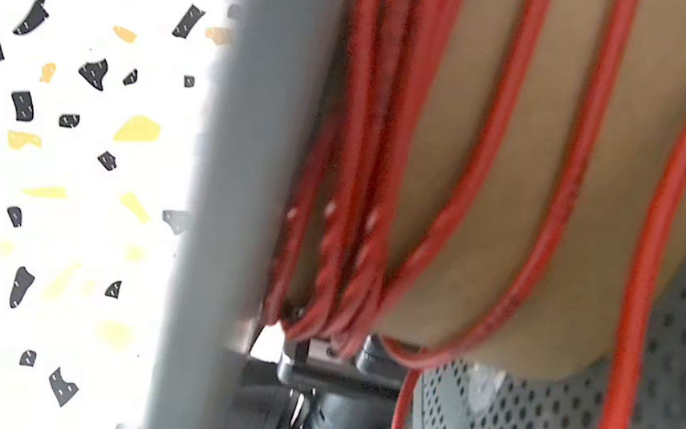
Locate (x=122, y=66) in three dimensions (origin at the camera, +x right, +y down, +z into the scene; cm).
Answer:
(-29.3, -18.0, 77.8)

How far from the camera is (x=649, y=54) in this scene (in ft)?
0.26

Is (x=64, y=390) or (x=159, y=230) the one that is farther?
(x=159, y=230)

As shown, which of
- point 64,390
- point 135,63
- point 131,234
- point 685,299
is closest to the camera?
point 685,299

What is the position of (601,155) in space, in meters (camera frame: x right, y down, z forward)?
(0.038, -0.008, 0.079)

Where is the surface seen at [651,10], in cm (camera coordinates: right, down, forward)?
(4.6, -2.7, 8.1)

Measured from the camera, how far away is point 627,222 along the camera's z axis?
8.0 centimetres

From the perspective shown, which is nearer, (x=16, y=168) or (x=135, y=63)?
(x=16, y=168)

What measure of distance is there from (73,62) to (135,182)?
17.6 cm

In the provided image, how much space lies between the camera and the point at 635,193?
80 mm

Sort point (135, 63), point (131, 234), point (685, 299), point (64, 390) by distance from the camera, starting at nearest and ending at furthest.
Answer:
point (685, 299)
point (64, 390)
point (131, 234)
point (135, 63)

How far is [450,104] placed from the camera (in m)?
0.07

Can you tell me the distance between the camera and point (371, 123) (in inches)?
2.78

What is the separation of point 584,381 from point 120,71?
787 mm

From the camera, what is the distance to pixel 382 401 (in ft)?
0.67

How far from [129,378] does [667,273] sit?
68.3 centimetres

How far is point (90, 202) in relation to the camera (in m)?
0.72

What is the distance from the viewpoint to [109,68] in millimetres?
776

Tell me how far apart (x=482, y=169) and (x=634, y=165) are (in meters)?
0.02

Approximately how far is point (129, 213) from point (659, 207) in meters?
0.72

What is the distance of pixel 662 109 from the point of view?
0.262ft

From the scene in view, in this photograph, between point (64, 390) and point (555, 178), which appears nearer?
point (555, 178)
